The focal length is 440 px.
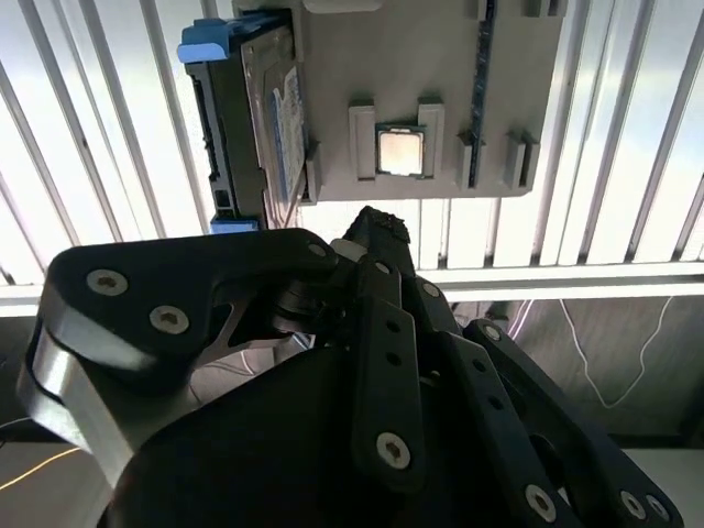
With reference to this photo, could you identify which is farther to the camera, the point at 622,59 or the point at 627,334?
the point at 627,334

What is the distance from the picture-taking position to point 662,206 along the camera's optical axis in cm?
34.6

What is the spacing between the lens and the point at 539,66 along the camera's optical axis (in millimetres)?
287

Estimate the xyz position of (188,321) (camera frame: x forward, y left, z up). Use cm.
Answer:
(7.5, 2.8, -1.0)

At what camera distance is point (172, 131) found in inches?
12.84

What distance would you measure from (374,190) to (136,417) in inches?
11.24

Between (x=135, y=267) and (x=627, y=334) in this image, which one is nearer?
(x=135, y=267)

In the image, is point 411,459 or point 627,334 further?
point 627,334

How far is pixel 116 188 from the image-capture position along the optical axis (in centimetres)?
35.3

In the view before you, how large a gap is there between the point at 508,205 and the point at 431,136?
9.3cm

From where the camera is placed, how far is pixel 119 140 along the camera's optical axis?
0.331m

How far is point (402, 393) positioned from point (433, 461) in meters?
0.012

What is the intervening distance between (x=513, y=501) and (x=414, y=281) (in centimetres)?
7.1

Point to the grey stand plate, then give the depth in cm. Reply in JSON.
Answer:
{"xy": [429, 66], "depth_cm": 28.8}

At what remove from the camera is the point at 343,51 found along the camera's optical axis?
285 millimetres

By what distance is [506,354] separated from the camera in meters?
0.110

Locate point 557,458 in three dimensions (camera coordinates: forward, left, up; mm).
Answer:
(94, -45, -43)

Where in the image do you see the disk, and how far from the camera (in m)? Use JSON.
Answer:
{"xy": [270, 110], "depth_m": 0.189}

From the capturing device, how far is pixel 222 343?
0.317 feet
